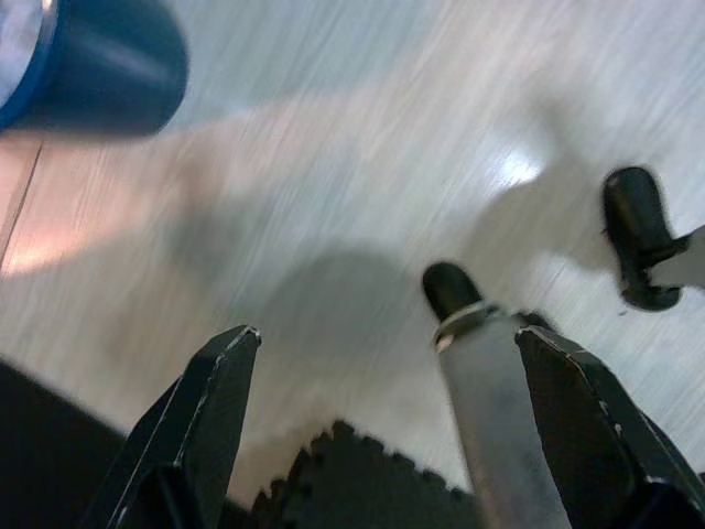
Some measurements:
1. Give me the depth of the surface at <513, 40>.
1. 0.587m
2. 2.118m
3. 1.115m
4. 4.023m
1
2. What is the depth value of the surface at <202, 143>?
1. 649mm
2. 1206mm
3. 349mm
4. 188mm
1
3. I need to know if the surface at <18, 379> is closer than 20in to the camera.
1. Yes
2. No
2
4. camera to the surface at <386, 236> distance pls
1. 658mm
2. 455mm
1
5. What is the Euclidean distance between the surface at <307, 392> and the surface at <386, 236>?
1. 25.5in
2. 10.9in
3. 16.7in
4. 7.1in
2
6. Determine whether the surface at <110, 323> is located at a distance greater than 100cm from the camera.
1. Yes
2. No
2
